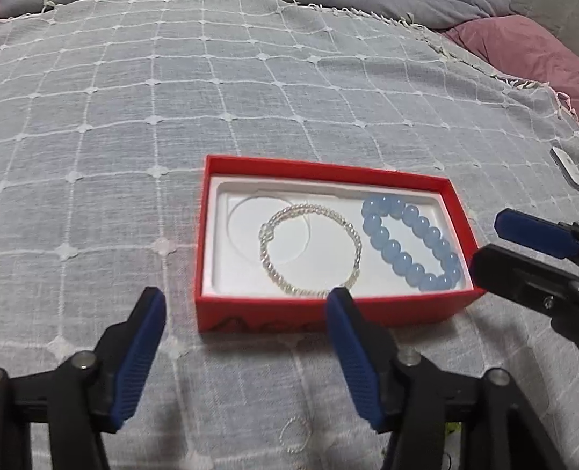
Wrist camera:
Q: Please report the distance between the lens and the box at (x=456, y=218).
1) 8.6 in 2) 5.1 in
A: 1)
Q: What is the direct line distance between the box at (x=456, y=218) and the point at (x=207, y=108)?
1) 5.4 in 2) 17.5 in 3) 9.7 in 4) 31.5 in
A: 3)
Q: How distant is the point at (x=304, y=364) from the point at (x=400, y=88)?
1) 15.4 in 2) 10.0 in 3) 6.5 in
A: 1)
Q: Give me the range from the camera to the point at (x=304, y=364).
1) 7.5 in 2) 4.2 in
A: 1)
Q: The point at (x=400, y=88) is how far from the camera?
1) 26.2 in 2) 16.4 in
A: 2)
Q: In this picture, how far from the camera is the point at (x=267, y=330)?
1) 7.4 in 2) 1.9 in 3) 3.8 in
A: 1)
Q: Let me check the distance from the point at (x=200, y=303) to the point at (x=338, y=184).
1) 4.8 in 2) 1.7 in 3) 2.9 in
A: 1)
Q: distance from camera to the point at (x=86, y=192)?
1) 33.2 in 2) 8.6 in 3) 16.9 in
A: 2)
